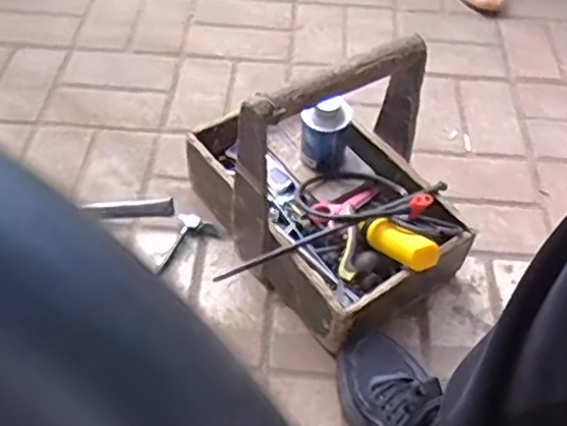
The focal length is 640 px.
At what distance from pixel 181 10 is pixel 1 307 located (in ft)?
3.850

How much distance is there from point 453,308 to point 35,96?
74.0 cm

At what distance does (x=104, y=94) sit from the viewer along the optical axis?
105.9 cm

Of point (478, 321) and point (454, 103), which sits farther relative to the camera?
point (454, 103)

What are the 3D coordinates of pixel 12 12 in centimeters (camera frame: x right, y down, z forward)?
(-50.2, -37.0, 118.9)

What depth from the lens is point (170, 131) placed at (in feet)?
3.326

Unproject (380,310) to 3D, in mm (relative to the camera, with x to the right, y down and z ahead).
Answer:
(124, 125, 822)

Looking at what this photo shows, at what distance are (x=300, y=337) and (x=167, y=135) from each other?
40.2 cm

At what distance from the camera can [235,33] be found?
1181 millimetres

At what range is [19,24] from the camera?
116.6cm

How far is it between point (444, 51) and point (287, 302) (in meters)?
0.613

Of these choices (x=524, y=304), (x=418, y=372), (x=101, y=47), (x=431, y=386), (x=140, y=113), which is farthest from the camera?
(x=101, y=47)

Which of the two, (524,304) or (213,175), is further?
(213,175)

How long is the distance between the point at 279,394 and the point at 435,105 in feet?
1.881

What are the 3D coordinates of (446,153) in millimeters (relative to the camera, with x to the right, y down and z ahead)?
(258, -94, 1014)

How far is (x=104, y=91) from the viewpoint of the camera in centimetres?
106.4

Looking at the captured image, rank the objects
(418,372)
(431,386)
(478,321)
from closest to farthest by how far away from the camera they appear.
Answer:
(431,386) → (418,372) → (478,321)

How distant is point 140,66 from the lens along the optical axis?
109.7cm

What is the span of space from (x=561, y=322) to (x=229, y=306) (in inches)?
18.49

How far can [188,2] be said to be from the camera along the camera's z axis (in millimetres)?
1239

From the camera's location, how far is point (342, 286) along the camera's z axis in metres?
0.790

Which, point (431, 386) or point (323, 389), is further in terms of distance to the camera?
point (323, 389)

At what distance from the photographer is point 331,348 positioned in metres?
0.781
